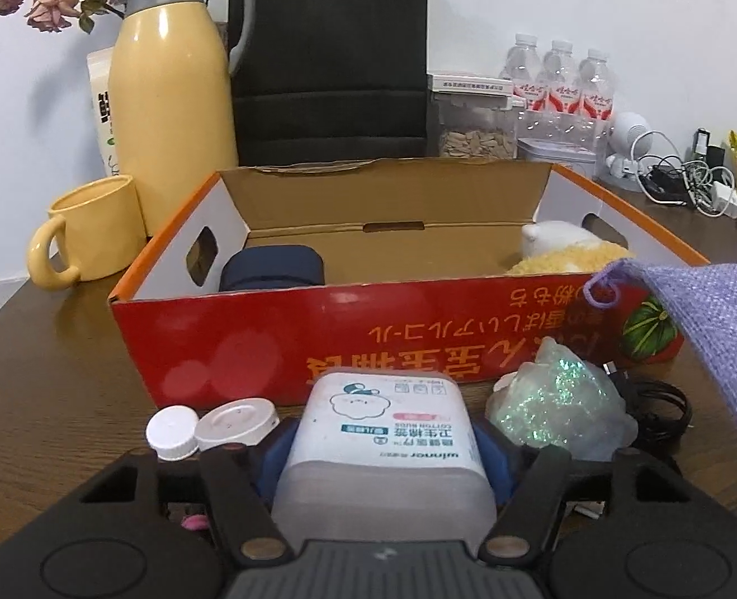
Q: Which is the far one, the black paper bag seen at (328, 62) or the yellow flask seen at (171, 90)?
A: The black paper bag
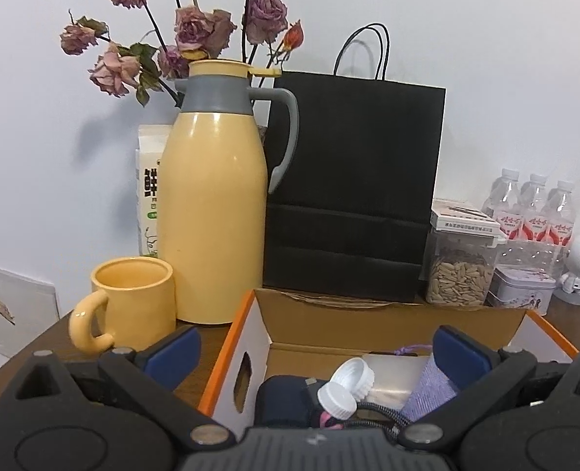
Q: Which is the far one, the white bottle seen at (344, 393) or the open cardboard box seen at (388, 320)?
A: The open cardboard box
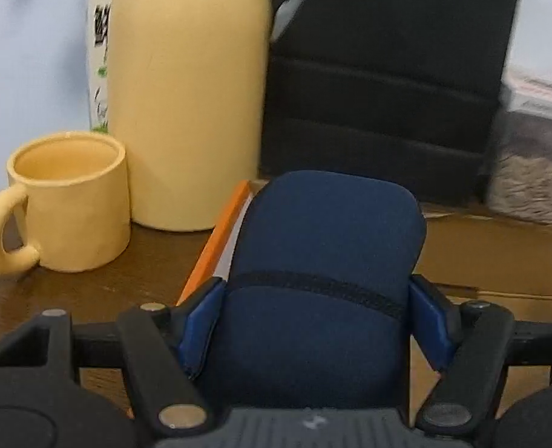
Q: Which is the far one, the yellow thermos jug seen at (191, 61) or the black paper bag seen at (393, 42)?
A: The black paper bag
